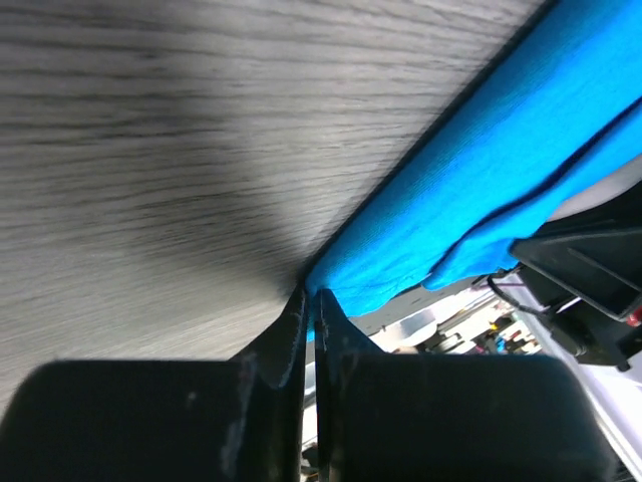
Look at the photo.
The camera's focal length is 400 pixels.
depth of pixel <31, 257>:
61 mm
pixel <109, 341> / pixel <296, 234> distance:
58 mm
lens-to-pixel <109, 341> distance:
105 mm
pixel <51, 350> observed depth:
93 mm
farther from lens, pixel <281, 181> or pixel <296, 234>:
Pixel <296, 234>
